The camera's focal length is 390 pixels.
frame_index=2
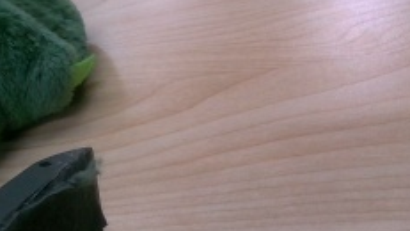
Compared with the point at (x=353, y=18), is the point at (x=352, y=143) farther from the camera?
No.
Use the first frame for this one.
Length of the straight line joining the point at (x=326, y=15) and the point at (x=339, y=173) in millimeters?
About 102 millimeters.
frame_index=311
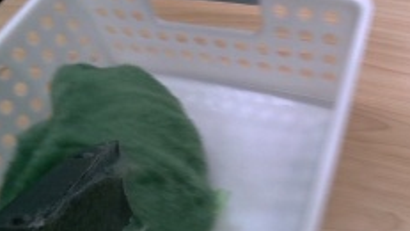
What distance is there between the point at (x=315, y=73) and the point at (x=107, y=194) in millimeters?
About 187 millimeters.
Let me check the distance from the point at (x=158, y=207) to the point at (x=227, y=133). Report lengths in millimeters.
About 92 millimeters.
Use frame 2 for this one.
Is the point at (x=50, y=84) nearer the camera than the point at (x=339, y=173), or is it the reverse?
The point at (x=339, y=173).
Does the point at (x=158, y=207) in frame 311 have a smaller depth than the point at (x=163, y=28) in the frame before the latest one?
Yes.
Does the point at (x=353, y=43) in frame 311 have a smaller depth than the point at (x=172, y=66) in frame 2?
Yes.
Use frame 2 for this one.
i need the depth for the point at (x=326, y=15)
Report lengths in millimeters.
About 207 millimeters.
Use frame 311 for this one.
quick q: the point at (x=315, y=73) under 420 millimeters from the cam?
Yes.
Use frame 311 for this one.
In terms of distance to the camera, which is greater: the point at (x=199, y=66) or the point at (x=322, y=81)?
The point at (x=199, y=66).
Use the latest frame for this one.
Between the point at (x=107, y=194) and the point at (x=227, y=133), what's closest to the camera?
The point at (x=107, y=194).
